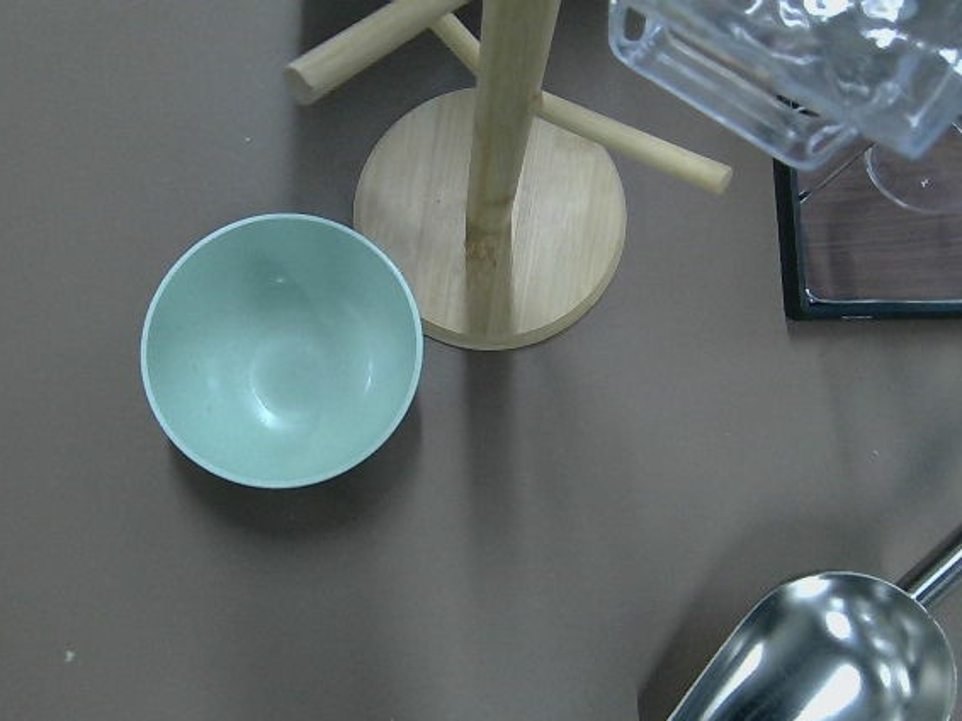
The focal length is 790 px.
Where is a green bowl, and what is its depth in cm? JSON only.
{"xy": [284, 327], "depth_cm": 42.8}
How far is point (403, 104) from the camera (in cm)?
46.3
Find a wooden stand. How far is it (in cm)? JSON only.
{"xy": [495, 204], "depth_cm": 39.6}
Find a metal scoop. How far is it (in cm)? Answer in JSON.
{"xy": [828, 689], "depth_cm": 38.2}
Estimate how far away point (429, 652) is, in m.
0.41
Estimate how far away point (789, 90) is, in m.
0.17
